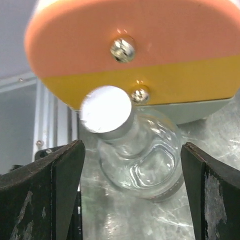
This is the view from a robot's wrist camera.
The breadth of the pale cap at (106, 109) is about 3.4 cm.
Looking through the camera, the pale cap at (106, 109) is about 13.2 cm away.
